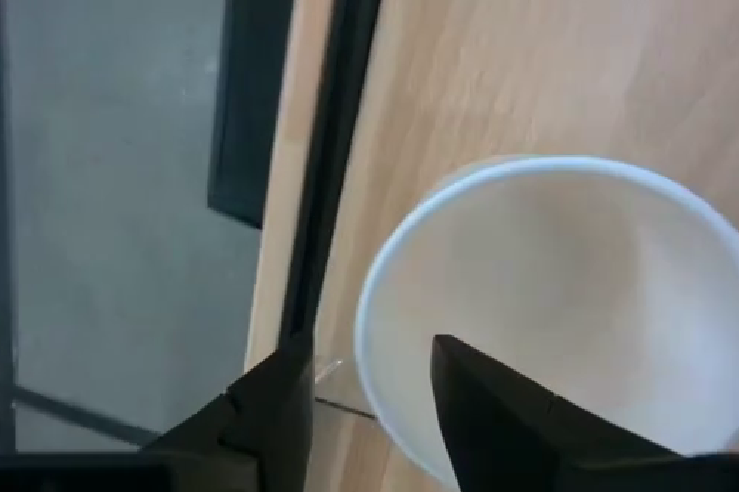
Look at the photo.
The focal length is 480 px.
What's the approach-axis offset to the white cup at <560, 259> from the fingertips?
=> ~8.0 centimetres.
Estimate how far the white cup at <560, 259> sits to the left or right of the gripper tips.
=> Right by 7.9 centimetres.
